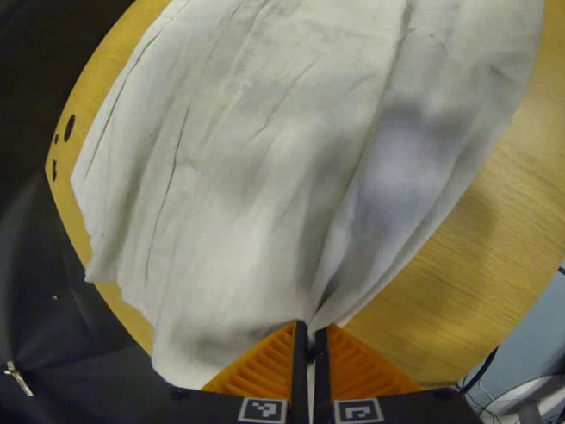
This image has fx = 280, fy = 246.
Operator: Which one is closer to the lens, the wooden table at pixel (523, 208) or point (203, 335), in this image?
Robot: wooden table at pixel (523, 208)
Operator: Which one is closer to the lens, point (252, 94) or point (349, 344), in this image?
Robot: point (349, 344)
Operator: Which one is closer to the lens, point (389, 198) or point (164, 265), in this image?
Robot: point (389, 198)
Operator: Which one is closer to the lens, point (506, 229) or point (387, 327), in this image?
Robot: point (506, 229)
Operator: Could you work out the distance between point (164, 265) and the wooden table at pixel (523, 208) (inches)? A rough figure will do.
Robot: 10
